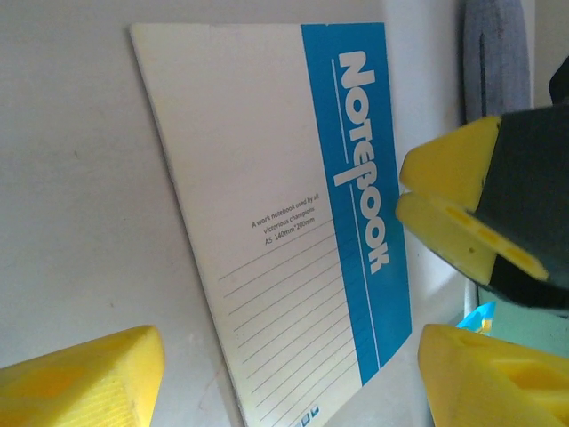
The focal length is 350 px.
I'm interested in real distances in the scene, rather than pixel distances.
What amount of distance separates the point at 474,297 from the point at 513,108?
0.531ft

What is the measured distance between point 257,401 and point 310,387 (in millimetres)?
34

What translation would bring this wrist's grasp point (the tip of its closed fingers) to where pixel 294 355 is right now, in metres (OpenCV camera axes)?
(0.003, 0.035, 0.077)

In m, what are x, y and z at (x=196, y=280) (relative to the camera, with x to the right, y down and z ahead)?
(-0.034, 0.026, 0.133)

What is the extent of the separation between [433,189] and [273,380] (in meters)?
0.111

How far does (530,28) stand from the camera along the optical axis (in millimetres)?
349

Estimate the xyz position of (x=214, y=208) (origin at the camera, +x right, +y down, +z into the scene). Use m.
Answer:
(-0.027, -0.002, 0.135)

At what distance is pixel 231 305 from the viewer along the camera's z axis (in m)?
0.144

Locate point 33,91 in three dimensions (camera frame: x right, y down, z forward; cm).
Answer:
(-6.9, -3.4, 9.5)

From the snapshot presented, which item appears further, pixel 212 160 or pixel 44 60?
pixel 212 160

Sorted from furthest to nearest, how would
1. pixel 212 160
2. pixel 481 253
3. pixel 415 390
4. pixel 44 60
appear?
pixel 415 390
pixel 481 253
pixel 212 160
pixel 44 60

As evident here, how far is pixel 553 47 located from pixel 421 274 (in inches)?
14.22

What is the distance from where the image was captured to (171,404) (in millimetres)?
130

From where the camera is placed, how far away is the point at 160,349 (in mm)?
94

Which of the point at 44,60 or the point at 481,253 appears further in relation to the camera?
the point at 481,253

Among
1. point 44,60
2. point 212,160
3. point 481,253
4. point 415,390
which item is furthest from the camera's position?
point 415,390

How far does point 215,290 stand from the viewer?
138 mm

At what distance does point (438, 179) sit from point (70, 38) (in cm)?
12.6

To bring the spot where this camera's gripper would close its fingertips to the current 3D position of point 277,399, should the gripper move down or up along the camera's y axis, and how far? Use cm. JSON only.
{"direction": "down", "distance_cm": 5.4}

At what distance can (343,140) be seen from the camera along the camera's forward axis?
17.9 cm

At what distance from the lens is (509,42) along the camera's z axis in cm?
23.4

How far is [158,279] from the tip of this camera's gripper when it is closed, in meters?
0.056

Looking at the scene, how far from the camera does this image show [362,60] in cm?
18.2

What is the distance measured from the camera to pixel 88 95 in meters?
0.104

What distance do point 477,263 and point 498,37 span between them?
0.156m

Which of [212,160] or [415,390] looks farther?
[415,390]

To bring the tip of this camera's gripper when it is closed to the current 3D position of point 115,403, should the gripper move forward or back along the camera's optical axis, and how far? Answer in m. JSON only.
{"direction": "back", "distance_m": 0.023}
